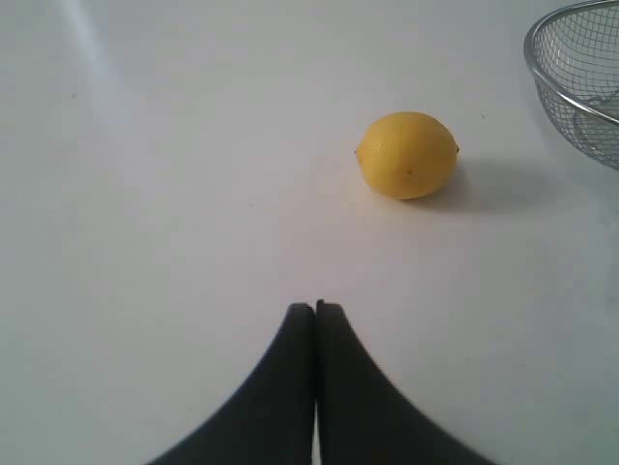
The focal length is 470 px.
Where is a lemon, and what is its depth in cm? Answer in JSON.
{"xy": [406, 156], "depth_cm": 28.1}
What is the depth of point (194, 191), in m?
0.34
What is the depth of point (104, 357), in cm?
24.2
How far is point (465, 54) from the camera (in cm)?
46.2
